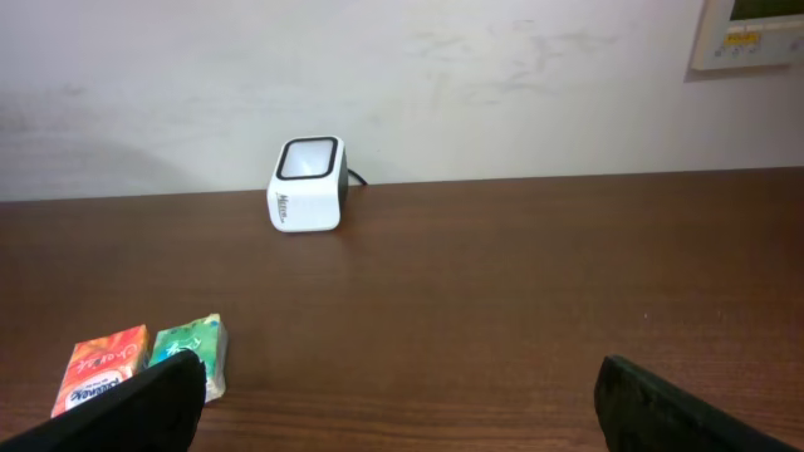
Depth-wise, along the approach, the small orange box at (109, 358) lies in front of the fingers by 0.169 m.
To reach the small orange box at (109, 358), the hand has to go left.
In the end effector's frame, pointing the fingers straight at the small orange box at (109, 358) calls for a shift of 0.226 m left and 0.154 m down.
